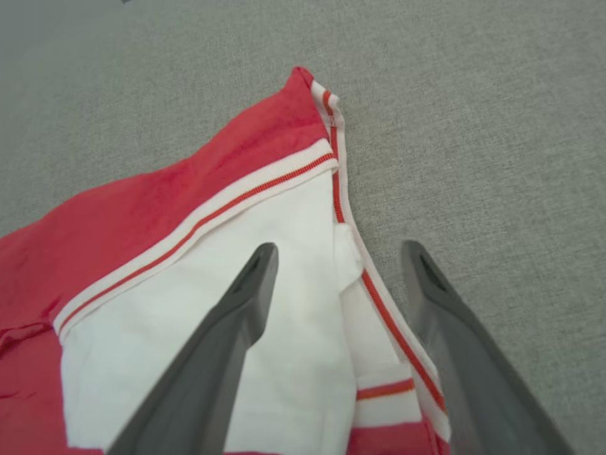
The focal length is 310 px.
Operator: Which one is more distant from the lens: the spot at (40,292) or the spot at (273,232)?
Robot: The spot at (40,292).
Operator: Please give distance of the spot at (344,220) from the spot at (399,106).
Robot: 7.4 cm.
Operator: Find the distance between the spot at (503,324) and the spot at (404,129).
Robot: 10.4 cm.
